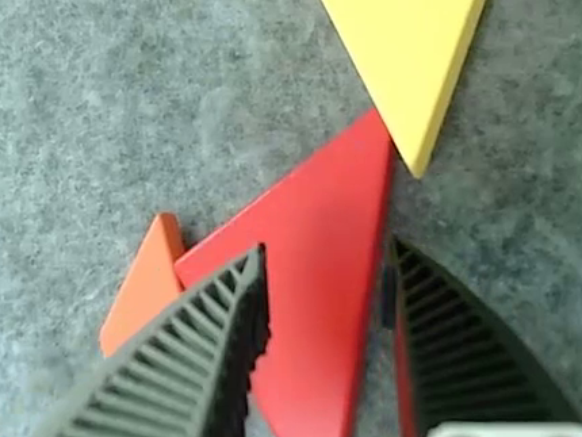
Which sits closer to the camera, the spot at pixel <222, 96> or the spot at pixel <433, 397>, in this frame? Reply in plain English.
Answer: That's the spot at pixel <433, 397>.
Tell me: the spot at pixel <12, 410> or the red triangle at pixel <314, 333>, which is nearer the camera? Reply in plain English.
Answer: The closer one is the red triangle at pixel <314, 333>.
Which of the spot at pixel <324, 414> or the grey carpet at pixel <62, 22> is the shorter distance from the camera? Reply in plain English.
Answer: The spot at pixel <324, 414> is in front.
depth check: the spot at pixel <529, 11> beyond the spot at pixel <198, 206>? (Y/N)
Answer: N.
